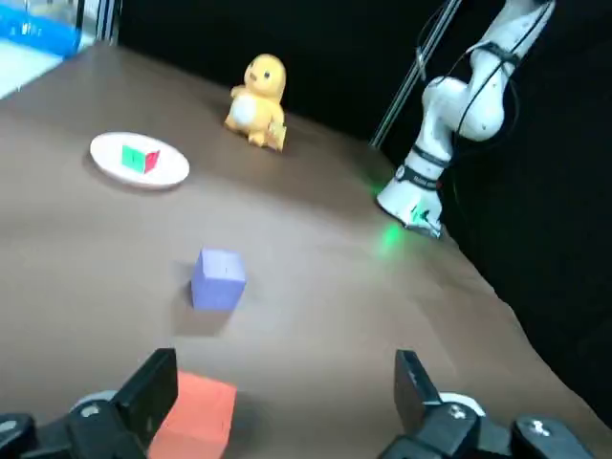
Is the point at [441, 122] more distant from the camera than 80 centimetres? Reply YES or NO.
YES
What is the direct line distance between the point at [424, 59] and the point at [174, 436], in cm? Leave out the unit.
159.4
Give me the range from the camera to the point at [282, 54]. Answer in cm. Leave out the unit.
144.4
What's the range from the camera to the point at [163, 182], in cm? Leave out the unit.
70.9
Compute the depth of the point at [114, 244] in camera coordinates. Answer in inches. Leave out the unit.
21.7
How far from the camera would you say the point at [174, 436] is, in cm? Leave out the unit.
32.6
